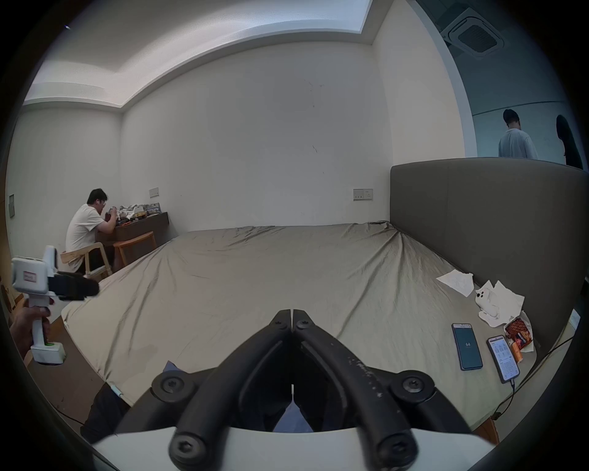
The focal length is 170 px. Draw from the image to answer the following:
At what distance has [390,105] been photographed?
1052 millimetres

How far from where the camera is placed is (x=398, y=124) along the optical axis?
103.2cm

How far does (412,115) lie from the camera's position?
2.662 feet

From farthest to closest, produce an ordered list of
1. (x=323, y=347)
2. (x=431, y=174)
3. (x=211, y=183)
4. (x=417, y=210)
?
(x=211, y=183)
(x=417, y=210)
(x=431, y=174)
(x=323, y=347)

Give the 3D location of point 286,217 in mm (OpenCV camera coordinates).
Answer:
(-70, -163, 1501)

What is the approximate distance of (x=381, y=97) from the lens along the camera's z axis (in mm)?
1090

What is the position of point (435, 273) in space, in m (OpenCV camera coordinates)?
(0.604, 0.163, 0.577)

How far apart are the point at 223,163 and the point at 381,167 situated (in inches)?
54.45

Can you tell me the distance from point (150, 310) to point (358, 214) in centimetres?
153.7

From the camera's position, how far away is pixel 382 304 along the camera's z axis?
1.584ft

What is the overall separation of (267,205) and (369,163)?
95.1 centimetres

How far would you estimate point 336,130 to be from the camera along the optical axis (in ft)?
4.078

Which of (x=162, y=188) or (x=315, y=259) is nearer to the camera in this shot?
(x=315, y=259)

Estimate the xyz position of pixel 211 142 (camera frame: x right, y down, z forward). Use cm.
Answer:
(-76.9, -86.6, 134.3)

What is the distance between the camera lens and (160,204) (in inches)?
61.70

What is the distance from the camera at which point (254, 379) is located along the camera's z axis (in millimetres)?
51

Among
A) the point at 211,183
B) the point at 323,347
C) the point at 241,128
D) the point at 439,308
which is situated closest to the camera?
the point at 323,347

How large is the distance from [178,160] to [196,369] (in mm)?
1828

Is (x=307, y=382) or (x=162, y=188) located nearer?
(x=307, y=382)

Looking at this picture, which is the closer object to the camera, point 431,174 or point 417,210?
point 431,174

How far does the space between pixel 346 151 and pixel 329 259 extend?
967 mm

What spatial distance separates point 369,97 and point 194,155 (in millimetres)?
1696

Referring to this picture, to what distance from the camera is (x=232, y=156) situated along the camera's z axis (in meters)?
1.375
